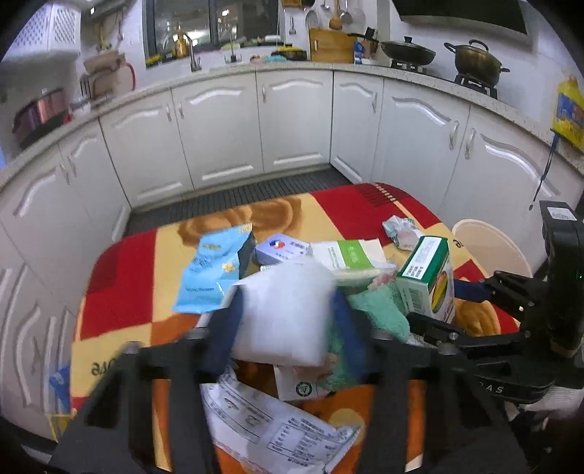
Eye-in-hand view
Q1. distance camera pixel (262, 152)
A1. About 129 centimeters from the camera.

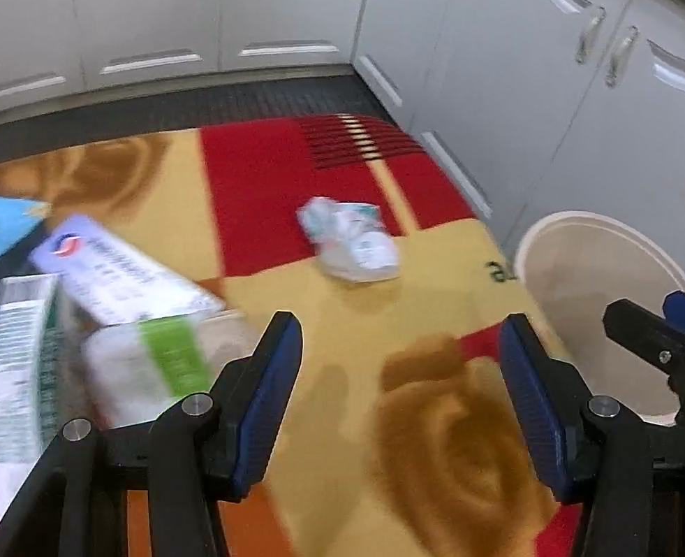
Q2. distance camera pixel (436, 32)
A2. About 90 centimeters from the camera.

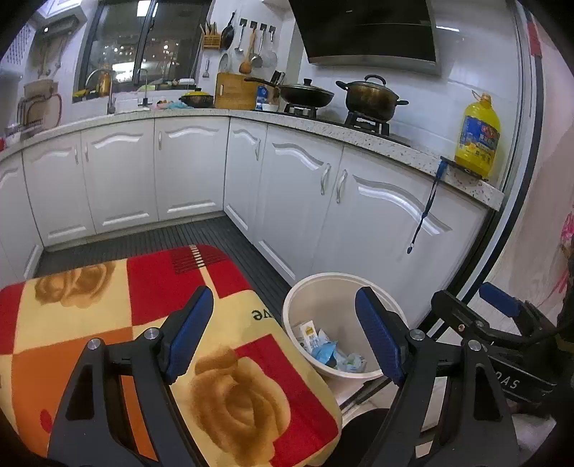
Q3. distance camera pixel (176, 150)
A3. About 112 centimeters from the camera.

